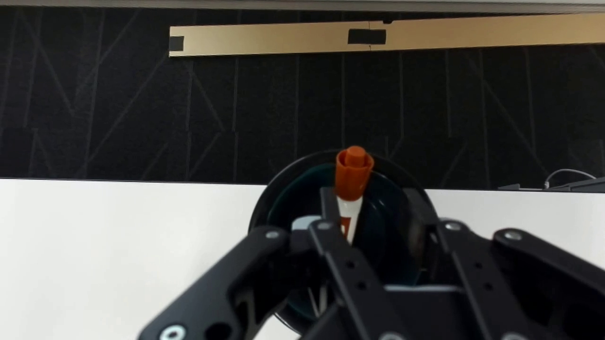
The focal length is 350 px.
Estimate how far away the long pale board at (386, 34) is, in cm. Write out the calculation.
Real size: about 9.2 cm
Endpoints: (386, 23), (387, 50)
Size in the image = sqrt((387 - 386)^2 + (50 - 23)^2) = 27 px
Depth = focal length * real size / size in the image = 350 * 9.2 / 27 = 119.3 cm
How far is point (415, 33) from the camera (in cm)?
112.8
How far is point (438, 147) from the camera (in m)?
1.067
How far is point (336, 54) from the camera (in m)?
1.119
